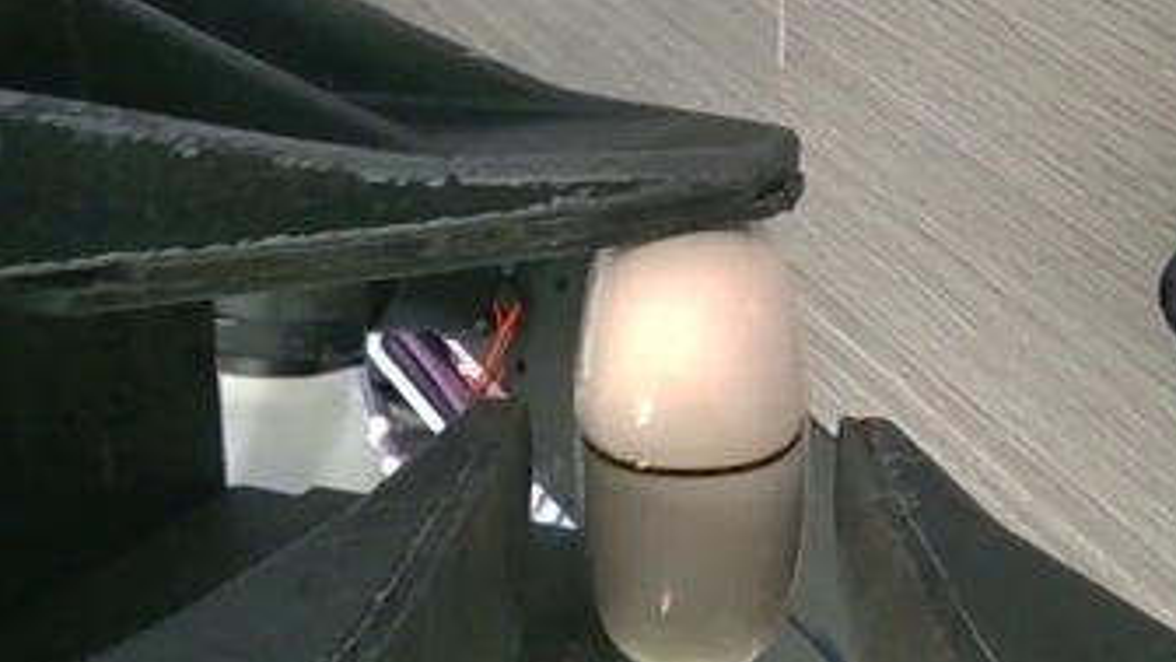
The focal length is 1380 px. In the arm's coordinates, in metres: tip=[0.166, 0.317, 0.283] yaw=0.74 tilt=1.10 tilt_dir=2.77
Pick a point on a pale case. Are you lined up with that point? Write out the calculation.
Pale case: at (691, 446)
Where the gripper would land if lowered straight down: (676, 433)
Error right in the image ≈ 0.018 m
Error up in the image ≈ 0.000 m
Image right, in the arm's axes = (cos(yaw), sin(yaw)) = (cos(0.74), sin(0.74)) = (0.738, 0.674)
Image up, in the arm's axes = (-sin(yaw), cos(yaw)) = (-0.674, 0.738)
Move = error right × image right + error up × image up = 0.018 × (0.738, 0.674) + 0.000 × (-0.674, 0.738) = (0.013, 0.012) m
New position = tip + move = (0.166, 0.317) + (0.013, 0.012) = (0.179, 0.329) m
Length of the move = √(0.013² + 0.012²) = 0.018 m
Lined up (within 0.02 m)? 0.018 < 0.02, so yes
